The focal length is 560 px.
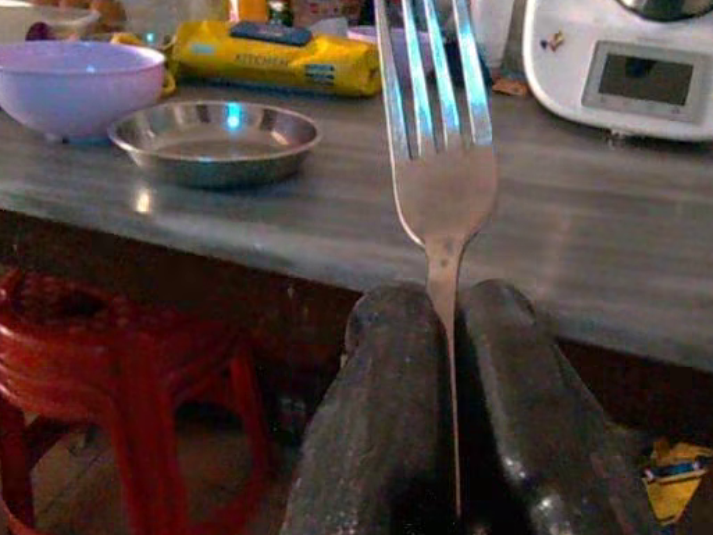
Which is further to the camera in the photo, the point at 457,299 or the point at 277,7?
the point at 277,7

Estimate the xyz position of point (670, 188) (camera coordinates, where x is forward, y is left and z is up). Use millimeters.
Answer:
(482, -278, 70)

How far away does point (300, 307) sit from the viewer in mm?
351

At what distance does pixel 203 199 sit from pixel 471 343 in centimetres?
34.2

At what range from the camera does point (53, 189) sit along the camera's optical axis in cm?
39.2

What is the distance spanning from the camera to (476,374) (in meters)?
0.073

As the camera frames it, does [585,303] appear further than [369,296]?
Yes

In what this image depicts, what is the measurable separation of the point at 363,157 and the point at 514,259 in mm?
187

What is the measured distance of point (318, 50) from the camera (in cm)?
64.0

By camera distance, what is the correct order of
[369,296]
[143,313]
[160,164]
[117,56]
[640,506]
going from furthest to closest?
1. [143,313]
2. [117,56]
3. [160,164]
4. [369,296]
5. [640,506]

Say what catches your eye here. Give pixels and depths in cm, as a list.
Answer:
- steel fork (439, 111): 13.1 cm

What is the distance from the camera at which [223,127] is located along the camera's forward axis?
0.481 meters

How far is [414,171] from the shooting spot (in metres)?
0.121

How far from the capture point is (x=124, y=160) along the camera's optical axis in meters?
0.441

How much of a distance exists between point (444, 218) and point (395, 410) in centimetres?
5.9

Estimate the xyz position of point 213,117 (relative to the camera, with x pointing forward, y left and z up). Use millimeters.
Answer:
(484, 121, 128)

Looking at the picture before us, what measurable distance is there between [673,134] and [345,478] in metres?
0.639

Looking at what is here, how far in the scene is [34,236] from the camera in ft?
1.345
